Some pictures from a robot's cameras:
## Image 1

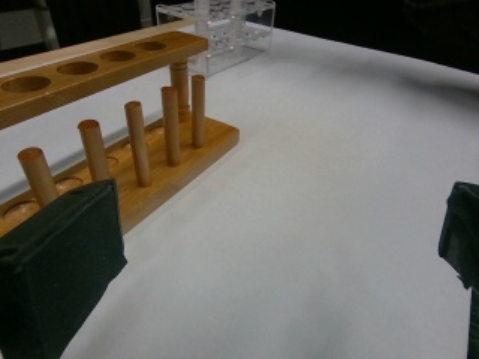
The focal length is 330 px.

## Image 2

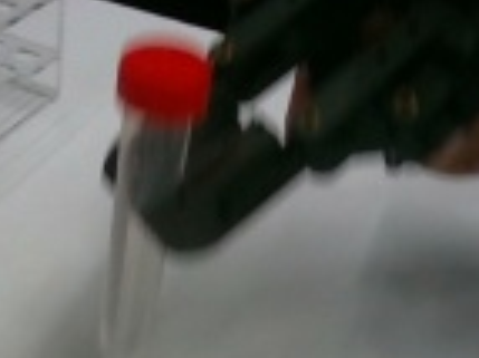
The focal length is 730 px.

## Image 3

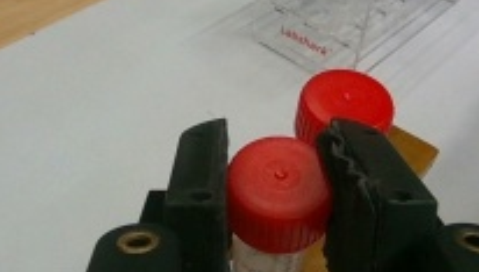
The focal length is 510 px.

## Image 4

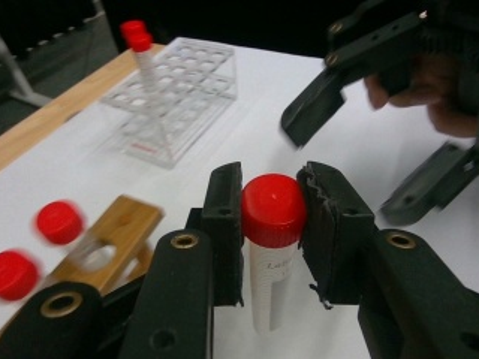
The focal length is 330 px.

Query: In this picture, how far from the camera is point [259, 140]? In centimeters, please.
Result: 39.2 cm.
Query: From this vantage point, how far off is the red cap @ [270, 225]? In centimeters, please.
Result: 8.3 cm.
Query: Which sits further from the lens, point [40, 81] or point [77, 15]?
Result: Point [77, 15].
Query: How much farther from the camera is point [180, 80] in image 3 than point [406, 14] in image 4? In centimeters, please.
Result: 14.8 cm.
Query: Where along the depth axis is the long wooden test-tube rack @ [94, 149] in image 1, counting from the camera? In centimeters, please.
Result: 17.0 cm.
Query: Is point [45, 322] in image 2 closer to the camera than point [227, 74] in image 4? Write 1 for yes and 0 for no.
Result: 1
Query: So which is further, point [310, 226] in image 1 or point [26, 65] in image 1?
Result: Point [26, 65] in image 1.
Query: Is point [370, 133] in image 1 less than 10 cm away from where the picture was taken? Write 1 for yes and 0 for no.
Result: 0
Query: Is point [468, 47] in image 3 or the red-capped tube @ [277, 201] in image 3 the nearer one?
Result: The red-capped tube @ [277, 201] in image 3.
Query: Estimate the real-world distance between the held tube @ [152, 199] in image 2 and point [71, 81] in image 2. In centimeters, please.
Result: 30.7 cm.
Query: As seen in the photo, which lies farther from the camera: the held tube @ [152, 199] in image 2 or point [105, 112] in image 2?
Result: Point [105, 112] in image 2.
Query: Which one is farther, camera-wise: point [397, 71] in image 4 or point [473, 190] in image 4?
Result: Point [473, 190] in image 4.
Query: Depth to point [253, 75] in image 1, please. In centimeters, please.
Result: 43.3 cm.
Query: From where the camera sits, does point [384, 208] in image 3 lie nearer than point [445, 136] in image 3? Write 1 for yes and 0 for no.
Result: 1
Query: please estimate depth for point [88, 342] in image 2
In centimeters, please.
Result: 29.6 cm.
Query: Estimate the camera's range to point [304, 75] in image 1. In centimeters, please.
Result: 44.3 cm.
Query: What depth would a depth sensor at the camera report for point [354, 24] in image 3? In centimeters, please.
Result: 30.6 cm.
